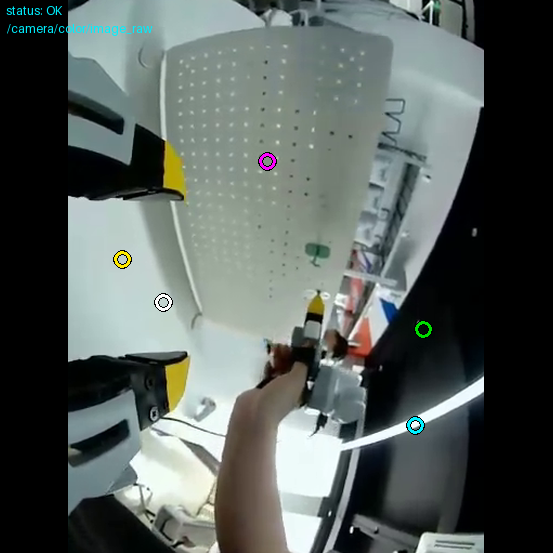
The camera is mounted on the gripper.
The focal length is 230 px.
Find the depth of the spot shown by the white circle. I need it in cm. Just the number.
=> 50
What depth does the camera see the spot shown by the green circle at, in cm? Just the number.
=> 273
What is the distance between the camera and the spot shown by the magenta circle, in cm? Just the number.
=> 33
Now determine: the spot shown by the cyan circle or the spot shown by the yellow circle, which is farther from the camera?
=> spot shown by the cyan circle
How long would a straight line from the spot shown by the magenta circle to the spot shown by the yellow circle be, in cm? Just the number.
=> 30
